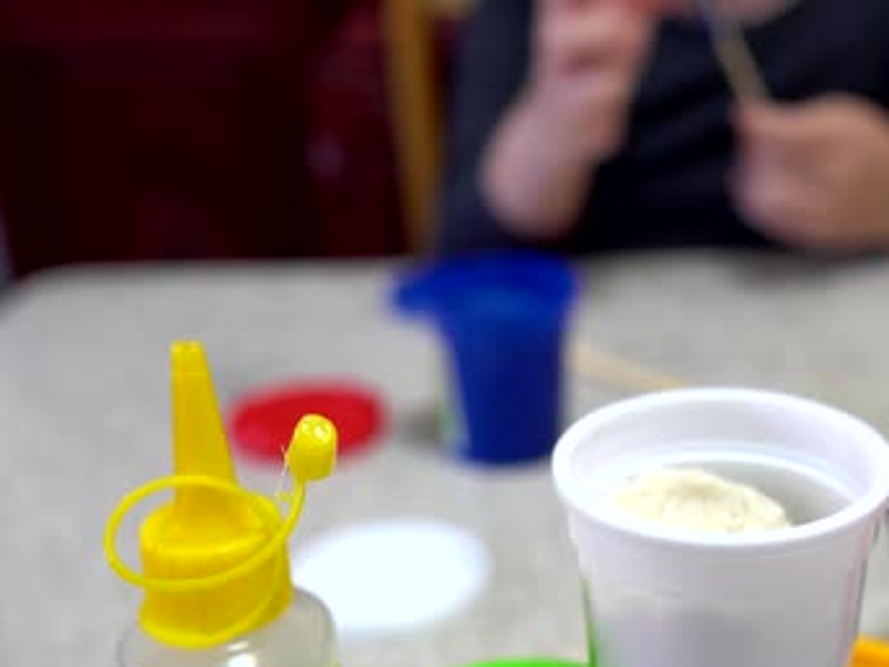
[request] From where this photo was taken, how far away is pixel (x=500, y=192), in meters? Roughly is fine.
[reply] 0.89 meters
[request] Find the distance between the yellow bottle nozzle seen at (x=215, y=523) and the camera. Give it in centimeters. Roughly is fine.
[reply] 43 centimeters
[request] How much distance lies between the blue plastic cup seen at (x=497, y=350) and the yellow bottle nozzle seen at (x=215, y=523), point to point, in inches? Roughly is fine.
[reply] 9 inches
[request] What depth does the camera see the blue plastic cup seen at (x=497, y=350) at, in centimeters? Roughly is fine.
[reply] 67 centimeters
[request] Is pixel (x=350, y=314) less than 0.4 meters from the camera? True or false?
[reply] false
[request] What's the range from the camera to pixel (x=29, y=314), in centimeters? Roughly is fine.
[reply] 84 centimeters
